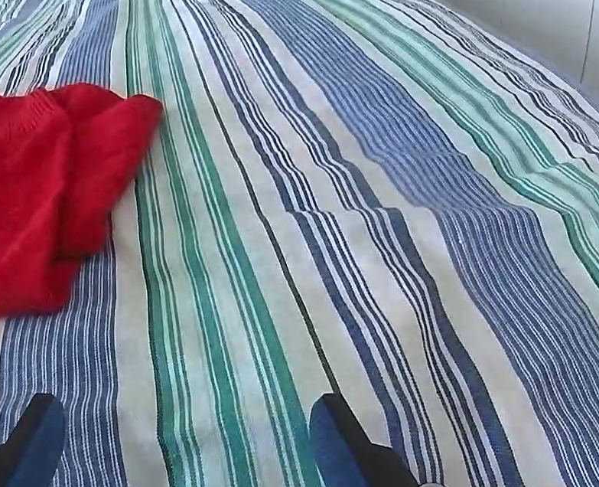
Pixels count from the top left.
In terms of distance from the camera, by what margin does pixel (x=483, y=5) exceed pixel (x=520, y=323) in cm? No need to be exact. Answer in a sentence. Pixel (x=483, y=5) is more remote from the camera than pixel (x=520, y=323) by 114 cm.
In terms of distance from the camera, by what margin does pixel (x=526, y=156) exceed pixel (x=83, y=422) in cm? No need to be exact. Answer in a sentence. Pixel (x=526, y=156) is more remote from the camera than pixel (x=83, y=422) by 11 cm.
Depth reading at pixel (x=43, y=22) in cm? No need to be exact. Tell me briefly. The depth of pixel (x=43, y=22) is 60 cm.
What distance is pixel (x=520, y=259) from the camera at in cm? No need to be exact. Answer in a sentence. The distance from the camera to pixel (x=520, y=259) comes out to 20 cm.
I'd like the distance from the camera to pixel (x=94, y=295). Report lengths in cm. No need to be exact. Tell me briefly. The z-distance from the camera to pixel (x=94, y=295) is 20 cm.
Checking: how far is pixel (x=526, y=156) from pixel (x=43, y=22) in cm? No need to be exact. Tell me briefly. As the crow flies, pixel (x=526, y=156) to pixel (x=43, y=22) is 69 cm.
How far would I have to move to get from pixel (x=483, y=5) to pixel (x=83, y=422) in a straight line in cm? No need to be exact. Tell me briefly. The estimated distance from pixel (x=83, y=422) to pixel (x=483, y=5) is 161 cm.
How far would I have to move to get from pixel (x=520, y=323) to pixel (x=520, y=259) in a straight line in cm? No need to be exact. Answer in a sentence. Measured point to point, pixel (x=520, y=323) and pixel (x=520, y=259) are 4 cm apart.
